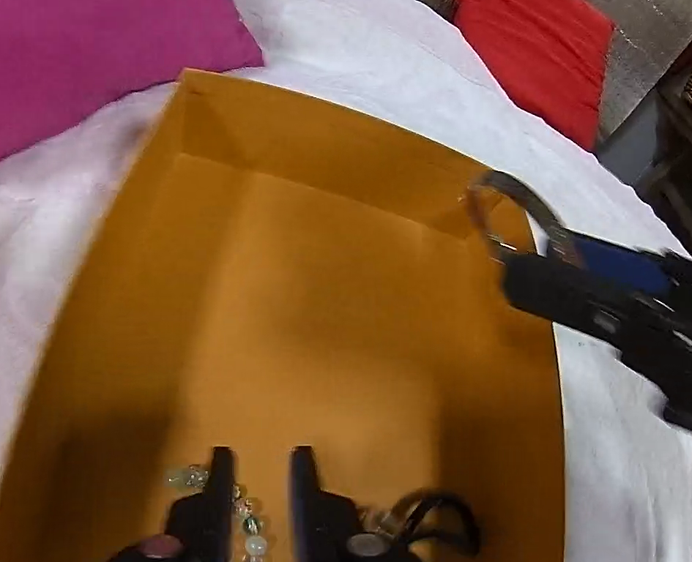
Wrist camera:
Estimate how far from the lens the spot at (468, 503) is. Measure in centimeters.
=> From the lens, the spot at (468, 503) is about 19.8cm away.
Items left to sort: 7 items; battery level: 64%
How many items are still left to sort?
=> 7 items
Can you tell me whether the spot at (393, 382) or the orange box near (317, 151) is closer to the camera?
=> Of the spot at (393, 382) and the orange box near (317, 151), the camera is closer to the spot at (393, 382).
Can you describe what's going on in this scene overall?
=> An open, mostly empty orange box sits on a white cloth, with a string of beads and a dark looped item near the bottom. Black gripper fingers reach in from the lower edge, and another black gripper comes in from the right. Two brightly coloured cushion-like items lie on the cloth behind the box.
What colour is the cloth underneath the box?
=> White
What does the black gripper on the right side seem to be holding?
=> A curved, band-like loop
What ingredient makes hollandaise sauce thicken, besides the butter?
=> Egg yolks
